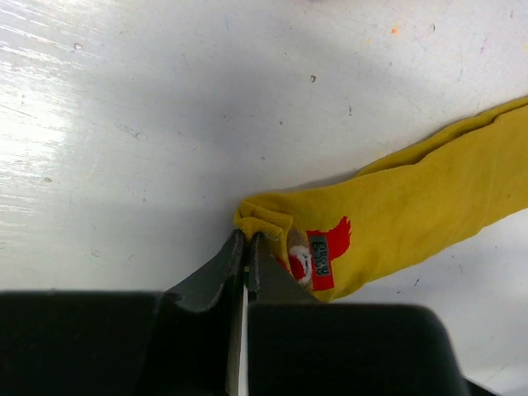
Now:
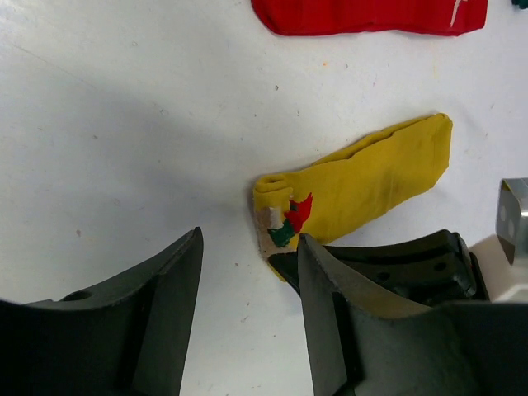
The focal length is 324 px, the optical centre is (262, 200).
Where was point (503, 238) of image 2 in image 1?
out of view
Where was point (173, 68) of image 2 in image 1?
[144, 72]
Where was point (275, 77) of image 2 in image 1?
[309, 62]
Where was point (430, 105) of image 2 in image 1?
out of view
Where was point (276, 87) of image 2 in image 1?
[313, 78]
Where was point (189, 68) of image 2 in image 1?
[168, 69]
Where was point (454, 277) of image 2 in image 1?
moved
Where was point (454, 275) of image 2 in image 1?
moved
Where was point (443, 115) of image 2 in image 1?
out of view
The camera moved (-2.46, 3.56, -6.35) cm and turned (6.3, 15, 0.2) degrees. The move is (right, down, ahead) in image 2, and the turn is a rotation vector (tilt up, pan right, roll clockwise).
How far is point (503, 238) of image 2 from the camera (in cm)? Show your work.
In image 1: out of view, so can't triangulate
Depth by eye ≈ 19.2 cm
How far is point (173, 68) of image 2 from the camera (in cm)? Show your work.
In image 1: (144, 72)
Lens distortion: small
Without the rotation = (144, 72) rotated by (-6.3, -15, -0.2) degrees = (42, 97)
Shift in x = 42 − 173 = -131 px
Pixels from centre = 42 − 262 = -220 px
Depth = (focal length × move right − pixels from centre × move ahead) / shift = (324 × (-2.46) − (-220) × (-6.35)) / (-131) = (-797.04 − 1397) / (-131) = -2194.04 / (-131) = 16.7 cm
